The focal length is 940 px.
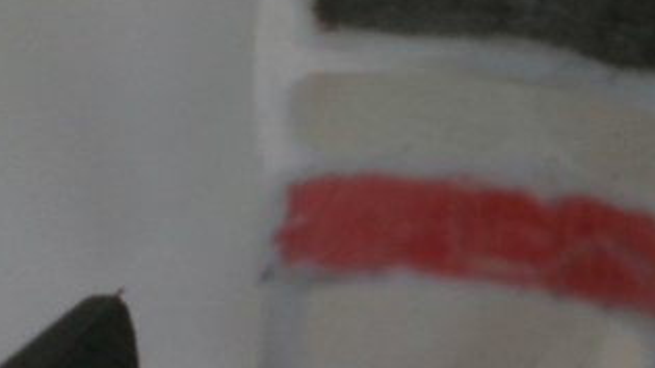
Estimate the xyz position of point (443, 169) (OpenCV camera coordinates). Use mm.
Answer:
(12, -1, 96)

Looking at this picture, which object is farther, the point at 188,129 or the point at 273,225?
the point at 188,129

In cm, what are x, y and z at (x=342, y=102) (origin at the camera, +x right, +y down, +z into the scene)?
(0.2, -0.9, 10.3)

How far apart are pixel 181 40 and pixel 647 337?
0.073m

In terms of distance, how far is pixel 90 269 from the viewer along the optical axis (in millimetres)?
147

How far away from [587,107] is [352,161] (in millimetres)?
27

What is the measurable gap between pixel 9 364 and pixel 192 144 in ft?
0.141

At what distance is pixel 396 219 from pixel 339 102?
0.015m

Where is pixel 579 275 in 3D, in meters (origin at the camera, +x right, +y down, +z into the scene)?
(0.026, 0.010, 0.097)

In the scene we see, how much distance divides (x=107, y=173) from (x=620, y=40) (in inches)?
3.05

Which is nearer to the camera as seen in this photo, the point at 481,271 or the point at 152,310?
the point at 481,271

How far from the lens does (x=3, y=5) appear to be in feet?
0.440

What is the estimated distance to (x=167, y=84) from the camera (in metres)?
0.135

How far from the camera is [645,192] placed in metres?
0.102

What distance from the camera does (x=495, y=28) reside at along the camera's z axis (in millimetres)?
98

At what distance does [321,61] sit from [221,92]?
0.114 feet

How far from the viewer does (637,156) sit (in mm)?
104

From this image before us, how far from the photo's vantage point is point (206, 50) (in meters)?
0.132

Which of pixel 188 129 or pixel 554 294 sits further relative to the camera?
pixel 188 129

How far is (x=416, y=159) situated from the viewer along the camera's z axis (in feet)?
0.319

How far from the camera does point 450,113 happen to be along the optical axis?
3.99 inches
